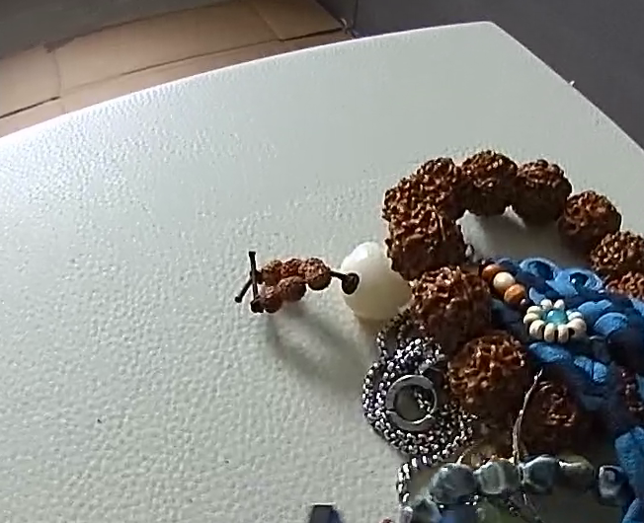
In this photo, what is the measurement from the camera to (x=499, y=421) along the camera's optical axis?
12.8cm

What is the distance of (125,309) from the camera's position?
15.8 centimetres

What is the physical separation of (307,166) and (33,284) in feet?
0.305

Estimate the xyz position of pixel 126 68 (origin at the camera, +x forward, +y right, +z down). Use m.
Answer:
(1.049, -0.361, -0.364)

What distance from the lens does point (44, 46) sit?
3.664ft

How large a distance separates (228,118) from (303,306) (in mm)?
87

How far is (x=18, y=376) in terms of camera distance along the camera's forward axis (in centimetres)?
14.3

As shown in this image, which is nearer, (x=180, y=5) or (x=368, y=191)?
(x=368, y=191)

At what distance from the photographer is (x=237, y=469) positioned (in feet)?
0.428

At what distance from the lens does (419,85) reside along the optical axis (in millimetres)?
231

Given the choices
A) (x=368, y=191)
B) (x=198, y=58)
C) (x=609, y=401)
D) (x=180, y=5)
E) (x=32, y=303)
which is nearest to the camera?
(x=609, y=401)

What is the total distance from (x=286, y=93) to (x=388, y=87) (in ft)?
0.128

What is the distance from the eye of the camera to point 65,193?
187mm

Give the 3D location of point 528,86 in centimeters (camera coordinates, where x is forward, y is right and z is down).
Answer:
(23.7, 8.3, -7.6)

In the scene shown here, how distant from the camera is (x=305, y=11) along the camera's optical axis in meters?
1.210

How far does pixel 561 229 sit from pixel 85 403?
0.467 feet

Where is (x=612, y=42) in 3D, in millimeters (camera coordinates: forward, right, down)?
(590, 310, -256)

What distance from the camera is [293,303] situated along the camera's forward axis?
6.36 inches

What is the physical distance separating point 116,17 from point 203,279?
48.42 inches

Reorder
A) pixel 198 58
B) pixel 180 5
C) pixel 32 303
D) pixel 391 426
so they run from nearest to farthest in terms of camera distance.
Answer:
1. pixel 391 426
2. pixel 32 303
3. pixel 198 58
4. pixel 180 5

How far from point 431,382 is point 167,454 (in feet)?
0.209

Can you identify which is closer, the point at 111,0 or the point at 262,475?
the point at 262,475

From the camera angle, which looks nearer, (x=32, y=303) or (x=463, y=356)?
(x=463, y=356)
